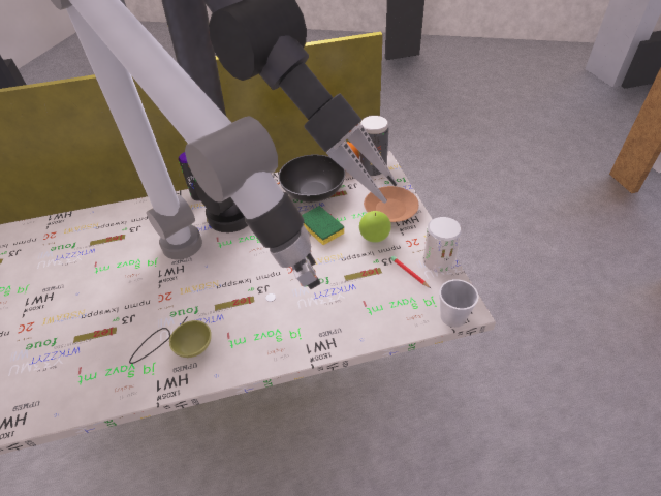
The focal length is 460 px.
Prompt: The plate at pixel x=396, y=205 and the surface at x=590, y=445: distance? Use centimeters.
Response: 109 cm

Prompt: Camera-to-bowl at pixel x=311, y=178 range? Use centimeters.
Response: 130 cm

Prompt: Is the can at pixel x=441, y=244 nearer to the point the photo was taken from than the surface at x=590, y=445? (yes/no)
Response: yes

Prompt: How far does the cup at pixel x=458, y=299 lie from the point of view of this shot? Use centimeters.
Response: 95 cm

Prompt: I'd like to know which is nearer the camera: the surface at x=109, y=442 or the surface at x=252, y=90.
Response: the surface at x=252, y=90

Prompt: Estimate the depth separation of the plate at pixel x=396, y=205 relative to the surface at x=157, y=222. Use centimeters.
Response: 19 cm

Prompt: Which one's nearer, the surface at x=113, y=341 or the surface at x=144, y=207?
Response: the surface at x=113, y=341

